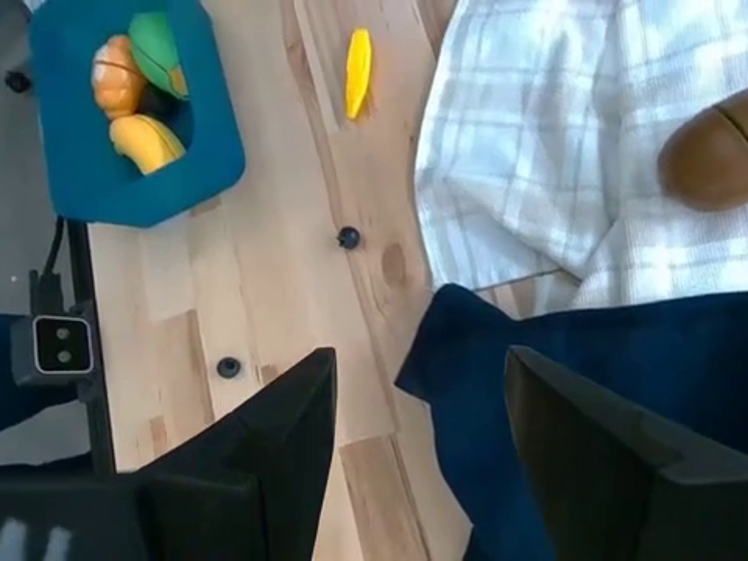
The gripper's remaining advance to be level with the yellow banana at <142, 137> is 29 cm.
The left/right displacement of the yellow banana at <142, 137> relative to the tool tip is 19 cm left.
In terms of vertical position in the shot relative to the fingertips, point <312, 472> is further down.
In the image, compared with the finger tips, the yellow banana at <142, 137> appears higher.
